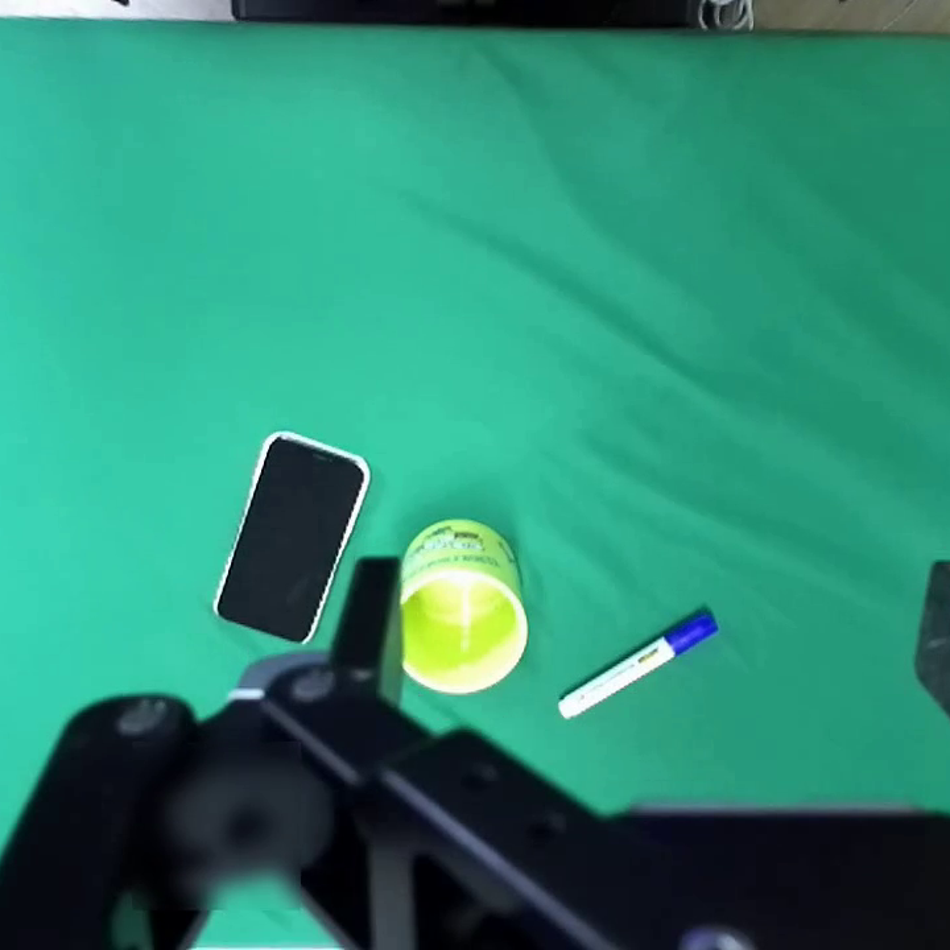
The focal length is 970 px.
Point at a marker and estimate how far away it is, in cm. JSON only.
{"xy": [696, 628], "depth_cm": 71.0}
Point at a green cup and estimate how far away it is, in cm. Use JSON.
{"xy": [466, 549], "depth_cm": 63.7}
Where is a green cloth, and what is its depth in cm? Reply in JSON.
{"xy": [789, 314], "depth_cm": 65.1}
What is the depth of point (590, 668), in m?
0.729
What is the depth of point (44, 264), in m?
0.627
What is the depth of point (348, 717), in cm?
11.0
